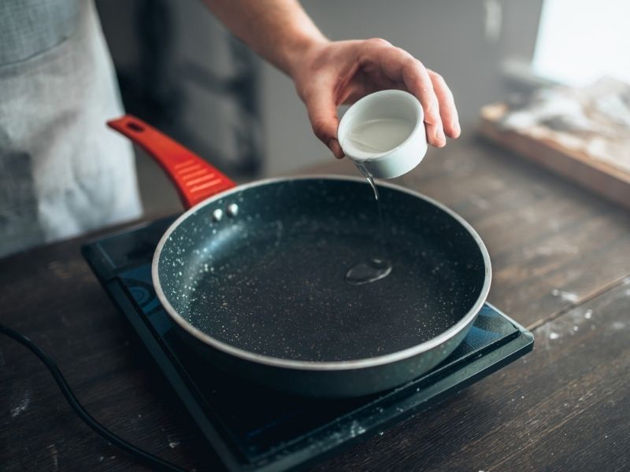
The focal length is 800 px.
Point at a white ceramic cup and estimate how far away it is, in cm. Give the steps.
Pixel: (384, 134)
Opposite edges: (354, 162), (418, 101)
Apparent size = √((418 − 354)² + (162 − 101)²) = 88 px
True size ≈ 7.4 cm
Distance from the camera = focal length × true size ÷ apparent size = 800 × 7.4 ÷ 88 = 67.3 cm
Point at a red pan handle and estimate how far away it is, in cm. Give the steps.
Pixel: (175, 160)
Opposite edges: (118, 118), (216, 193)
Apparent size = √((216 − 118)² + (193 − 118)²) = 123 px
True size ≈ 11.6 cm
Distance from the camera = focal length × true size ÷ apparent size = 800 × 11.6 ÷ 123 = 75.4 cm
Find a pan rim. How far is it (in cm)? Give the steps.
Pixel: (321, 363)
Opposite edges: (153, 281), (487, 295)
Apparent size = √((487 − 153)² + (295 − 281)²) = 334 px
True size ≈ 22.7 cm
Distance from the camera = focal length × true size ÷ apparent size = 800 × 22.7 ÷ 334 = 54.4 cm
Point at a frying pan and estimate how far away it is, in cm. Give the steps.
Pixel: (298, 276)
Opposite edges: (165, 235), (471, 320)
Apparent size = √((471 − 165)² + (320 − 235)²) = 318 px
True size ≈ 27.4 cm
Distance from the camera = focal length × true size ÷ apparent size = 800 × 27.4 ÷ 318 = 68.9 cm
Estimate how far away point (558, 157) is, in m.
0.941
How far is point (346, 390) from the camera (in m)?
0.556
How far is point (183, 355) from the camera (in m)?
0.613
